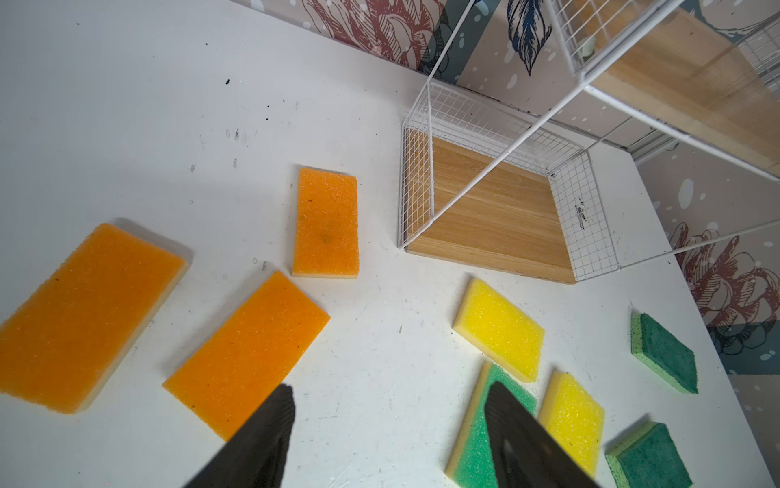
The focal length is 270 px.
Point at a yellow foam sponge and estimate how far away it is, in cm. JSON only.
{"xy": [491, 322], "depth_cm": 33.7}
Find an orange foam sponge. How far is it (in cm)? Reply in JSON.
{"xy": [69, 336], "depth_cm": 19.6}
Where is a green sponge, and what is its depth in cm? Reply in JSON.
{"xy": [656, 348], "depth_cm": 43.4}
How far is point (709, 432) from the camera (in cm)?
44.3
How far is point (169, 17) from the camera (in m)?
0.34
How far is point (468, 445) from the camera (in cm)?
27.2
